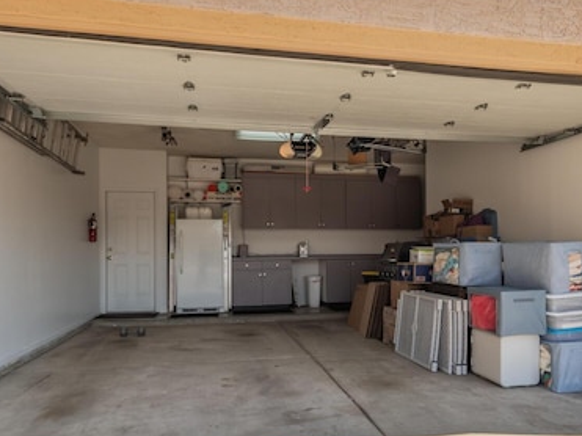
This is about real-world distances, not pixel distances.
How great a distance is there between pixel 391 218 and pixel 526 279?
4.57 meters

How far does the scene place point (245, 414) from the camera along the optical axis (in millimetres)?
2773

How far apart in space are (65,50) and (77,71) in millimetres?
334

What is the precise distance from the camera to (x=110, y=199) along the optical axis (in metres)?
7.48

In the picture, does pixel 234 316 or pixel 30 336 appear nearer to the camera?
pixel 30 336

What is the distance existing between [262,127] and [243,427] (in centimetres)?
274

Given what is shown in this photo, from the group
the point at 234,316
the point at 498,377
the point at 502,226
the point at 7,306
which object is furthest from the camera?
the point at 234,316

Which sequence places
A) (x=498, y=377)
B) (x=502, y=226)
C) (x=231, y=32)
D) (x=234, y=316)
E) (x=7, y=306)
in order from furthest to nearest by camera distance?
(x=234, y=316) > (x=502, y=226) > (x=7, y=306) > (x=498, y=377) > (x=231, y=32)

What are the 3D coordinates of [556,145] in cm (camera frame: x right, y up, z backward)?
(292, 78, -464)

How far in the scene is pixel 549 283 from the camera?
11.1 ft

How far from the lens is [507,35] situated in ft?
6.63

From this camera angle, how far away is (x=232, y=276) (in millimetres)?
7556

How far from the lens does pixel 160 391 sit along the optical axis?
10.9 ft

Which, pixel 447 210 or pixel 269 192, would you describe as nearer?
pixel 447 210

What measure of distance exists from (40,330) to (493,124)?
5197 millimetres

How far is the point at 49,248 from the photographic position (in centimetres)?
499

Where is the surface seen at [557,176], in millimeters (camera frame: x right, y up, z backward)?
(2935, 438, -4598)

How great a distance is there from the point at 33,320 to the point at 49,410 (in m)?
1.87

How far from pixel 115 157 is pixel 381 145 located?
4495mm

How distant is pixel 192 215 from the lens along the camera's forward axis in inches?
304

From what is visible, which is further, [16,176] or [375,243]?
[375,243]

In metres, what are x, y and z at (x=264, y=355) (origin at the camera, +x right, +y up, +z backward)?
(-0.27, -1.48, -4.45)

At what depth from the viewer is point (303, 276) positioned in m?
8.00
